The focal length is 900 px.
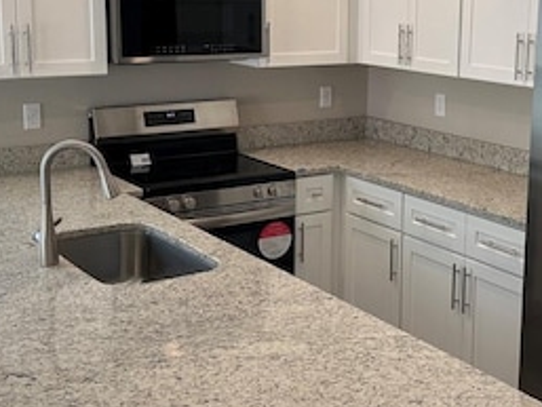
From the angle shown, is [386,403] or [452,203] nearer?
[386,403]

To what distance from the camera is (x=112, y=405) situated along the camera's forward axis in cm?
178

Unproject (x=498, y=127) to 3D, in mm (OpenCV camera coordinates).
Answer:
(1060, -353, 4080)

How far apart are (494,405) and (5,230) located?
188cm

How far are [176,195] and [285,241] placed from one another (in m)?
0.59

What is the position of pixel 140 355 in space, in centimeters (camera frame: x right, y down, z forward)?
(-28, 33, 201)

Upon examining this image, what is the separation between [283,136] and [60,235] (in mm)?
1887

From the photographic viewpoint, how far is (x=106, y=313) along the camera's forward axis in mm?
2269

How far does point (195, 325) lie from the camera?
218cm

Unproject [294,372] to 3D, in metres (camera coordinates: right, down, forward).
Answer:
(0.05, 0.35, 1.90)

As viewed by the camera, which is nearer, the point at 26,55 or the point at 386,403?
the point at 386,403

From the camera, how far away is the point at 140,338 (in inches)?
83.0

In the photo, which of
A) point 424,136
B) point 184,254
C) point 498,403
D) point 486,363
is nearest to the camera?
point 498,403

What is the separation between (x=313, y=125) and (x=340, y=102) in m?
0.22

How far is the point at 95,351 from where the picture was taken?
6.70 ft

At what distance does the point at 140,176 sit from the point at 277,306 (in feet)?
6.22

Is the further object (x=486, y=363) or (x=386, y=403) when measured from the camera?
(x=486, y=363)

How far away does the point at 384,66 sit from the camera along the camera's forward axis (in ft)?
14.1

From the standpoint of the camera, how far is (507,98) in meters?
4.00

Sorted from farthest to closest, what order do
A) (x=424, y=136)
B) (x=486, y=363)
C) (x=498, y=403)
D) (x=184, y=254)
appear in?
1. (x=424, y=136)
2. (x=486, y=363)
3. (x=184, y=254)
4. (x=498, y=403)

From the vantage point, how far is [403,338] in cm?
208

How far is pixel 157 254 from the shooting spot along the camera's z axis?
9.98ft

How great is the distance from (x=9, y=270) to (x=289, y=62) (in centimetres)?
203
